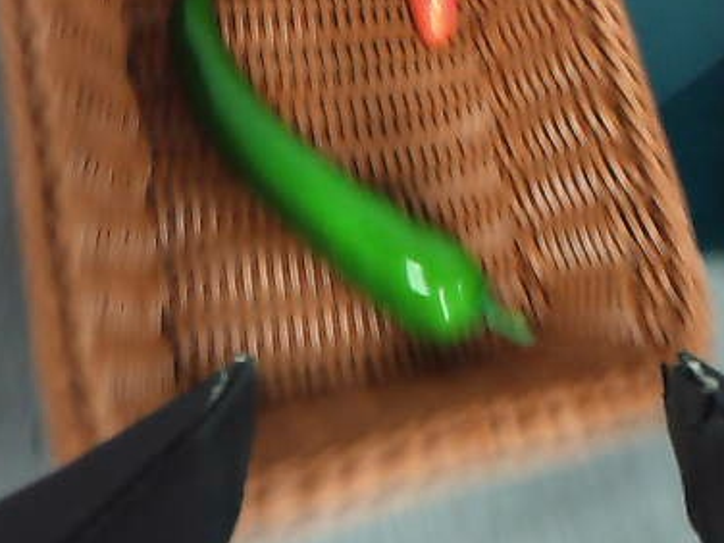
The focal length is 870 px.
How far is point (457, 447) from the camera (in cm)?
24.4
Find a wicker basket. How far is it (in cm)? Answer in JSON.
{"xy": [517, 135], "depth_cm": 32.9}
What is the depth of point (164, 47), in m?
0.301
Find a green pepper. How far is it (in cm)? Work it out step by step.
Position in the image: (418, 274)
Edge pixels: (176, 10), (464, 338)
Apparent span = sqrt((464 - 176)**2 + (338 - 10)**2) = 436 px
True span ~ 14.6 cm
Depth = focal length * true span / apparent span = 870 * 14.6 / 436 = 29.1 cm
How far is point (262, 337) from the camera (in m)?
0.286
